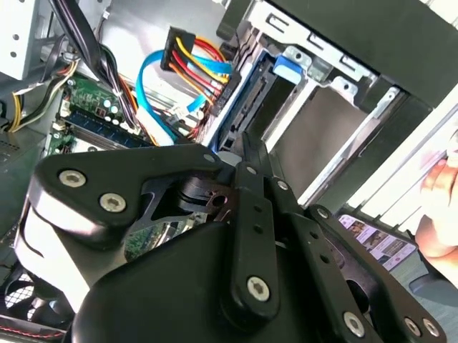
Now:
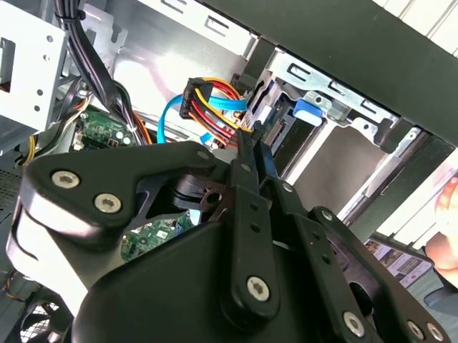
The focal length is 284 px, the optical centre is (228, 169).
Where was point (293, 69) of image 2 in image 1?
[271, 20]
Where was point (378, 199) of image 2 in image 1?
[356, 161]
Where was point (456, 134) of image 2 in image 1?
[435, 94]
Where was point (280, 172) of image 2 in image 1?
[260, 134]
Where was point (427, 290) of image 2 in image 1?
[412, 275]
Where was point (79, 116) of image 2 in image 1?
[66, 82]
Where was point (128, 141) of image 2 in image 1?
[116, 110]
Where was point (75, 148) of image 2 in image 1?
[62, 114]
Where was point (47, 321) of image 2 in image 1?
[32, 287]
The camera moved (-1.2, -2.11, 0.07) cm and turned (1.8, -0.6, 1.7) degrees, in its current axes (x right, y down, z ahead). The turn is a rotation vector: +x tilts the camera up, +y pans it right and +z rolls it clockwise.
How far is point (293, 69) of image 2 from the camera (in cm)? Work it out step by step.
In image 1: (271, 20)
Lens distortion: small
With the camera's turn undone = (271, 20) rotated by (-1.8, 0.6, -1.7) degrees = (269, 30)
Disparity in y = 30 - 69 = -39 px
Pixels from centre = 30 - 169 = -139 px
Depth = (focal length * move down - pixels from centre * move ahead) / disparity = (284 * (-2.11) - (-139) * 0.07) / (-39) = (-599.24 - (-9.73)) / (-39) = -589.51 / (-39) = 15.1 cm
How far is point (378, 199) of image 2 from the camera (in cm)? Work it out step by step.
In image 1: (356, 161)
Lens distortion: small
With the camera's turn undone = (356, 161) rotated by (-1.8, 0.6, -1.7) degrees = (359, 166)
Disparity in y = 166 - 199 = -33 px
Pixels from centre = 166 - 169 = -3 px
Depth = (focal length * move down - pixels from centre * move ahead) / disparity = (284 * (-2.11) - (-3) * 0.07) / (-33) = (-599.24 - (-0.21)) / (-33) = -599.03 / (-33) = 18.2 cm
